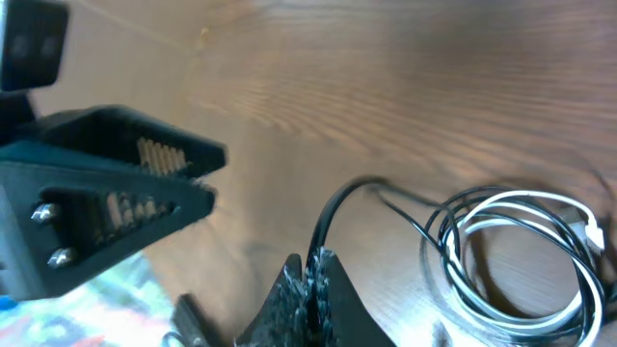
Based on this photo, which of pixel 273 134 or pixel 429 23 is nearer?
pixel 429 23

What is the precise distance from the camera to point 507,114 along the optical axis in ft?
0.971

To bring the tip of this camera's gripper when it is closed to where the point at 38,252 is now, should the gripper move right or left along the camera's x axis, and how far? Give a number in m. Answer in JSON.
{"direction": "left", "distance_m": 0.107}

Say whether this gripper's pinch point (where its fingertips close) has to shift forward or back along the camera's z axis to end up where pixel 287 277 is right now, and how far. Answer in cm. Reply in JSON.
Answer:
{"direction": "back", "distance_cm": 1.7}

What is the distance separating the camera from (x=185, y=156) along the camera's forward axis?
20.5cm

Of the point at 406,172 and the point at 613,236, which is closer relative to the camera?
the point at 613,236

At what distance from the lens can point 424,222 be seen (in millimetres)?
331

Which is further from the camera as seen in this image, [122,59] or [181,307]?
[122,59]

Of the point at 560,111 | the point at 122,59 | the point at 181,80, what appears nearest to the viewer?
the point at 560,111

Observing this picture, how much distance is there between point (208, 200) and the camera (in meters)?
0.143

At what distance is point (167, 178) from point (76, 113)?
3.77 inches

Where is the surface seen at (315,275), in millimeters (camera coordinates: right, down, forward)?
(3, 27, 82)

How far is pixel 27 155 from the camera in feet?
0.398

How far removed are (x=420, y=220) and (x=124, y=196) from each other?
28.6 centimetres

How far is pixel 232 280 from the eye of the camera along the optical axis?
1.820 ft

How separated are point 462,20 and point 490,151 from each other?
15.7 cm

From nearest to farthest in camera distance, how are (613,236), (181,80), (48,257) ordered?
1. (48,257)
2. (613,236)
3. (181,80)

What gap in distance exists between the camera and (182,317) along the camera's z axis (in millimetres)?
611

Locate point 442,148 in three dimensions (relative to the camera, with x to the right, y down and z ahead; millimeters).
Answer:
(147, -25, 333)

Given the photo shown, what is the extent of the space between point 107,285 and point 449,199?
3.278ft

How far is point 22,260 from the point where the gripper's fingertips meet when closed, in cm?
11.4

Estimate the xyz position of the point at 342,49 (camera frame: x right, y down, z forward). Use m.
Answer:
(0.056, -0.185, 0.472)

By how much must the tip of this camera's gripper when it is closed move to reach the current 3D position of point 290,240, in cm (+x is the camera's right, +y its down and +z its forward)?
(-2.2, 6.8, 37.5)

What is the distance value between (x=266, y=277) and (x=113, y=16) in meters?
0.722

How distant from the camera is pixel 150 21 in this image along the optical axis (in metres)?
0.801

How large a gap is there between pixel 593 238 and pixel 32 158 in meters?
0.350

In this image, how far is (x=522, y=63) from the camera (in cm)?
29.5
